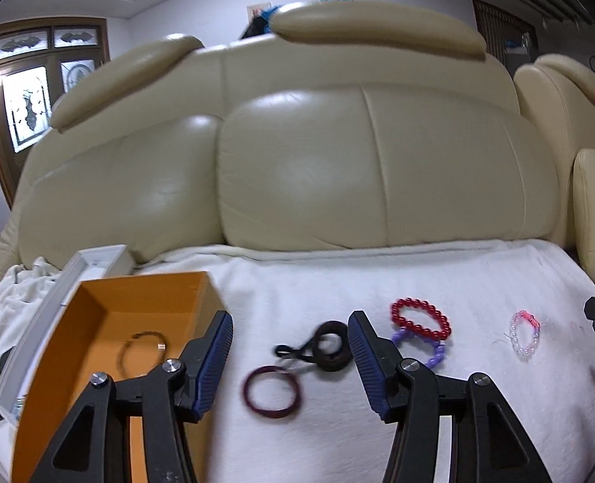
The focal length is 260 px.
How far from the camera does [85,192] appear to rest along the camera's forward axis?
38.4 centimetres

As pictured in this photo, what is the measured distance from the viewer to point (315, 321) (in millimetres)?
246

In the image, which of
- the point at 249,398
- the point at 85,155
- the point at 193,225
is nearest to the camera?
the point at 249,398

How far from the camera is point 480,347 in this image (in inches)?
7.29

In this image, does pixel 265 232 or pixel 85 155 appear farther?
pixel 85 155

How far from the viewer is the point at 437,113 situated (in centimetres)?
31.7

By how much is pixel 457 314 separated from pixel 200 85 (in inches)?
23.35

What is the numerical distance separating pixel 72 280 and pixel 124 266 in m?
0.131

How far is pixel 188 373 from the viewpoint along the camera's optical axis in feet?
0.231

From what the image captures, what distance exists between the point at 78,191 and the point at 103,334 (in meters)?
0.351

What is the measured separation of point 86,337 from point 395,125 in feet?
1.636

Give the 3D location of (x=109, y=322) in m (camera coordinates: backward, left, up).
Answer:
(-0.249, 0.238, -0.102)

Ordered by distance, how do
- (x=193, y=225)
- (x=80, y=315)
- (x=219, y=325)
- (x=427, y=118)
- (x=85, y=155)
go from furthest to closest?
(x=85, y=155) → (x=193, y=225) → (x=427, y=118) → (x=80, y=315) → (x=219, y=325)

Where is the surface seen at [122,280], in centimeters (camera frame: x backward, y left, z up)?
(-22.9, 18.9, -4.1)

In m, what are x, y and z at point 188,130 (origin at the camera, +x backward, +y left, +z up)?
(-0.406, 0.196, 0.204)

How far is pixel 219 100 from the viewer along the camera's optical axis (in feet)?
1.474

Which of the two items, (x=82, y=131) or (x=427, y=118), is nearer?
(x=427, y=118)

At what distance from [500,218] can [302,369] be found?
1.201 ft

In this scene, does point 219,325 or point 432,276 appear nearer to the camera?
point 219,325

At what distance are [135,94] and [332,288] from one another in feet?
1.994

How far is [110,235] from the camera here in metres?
0.367

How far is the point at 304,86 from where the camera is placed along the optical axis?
1.367ft

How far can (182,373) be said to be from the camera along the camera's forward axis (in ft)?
0.226
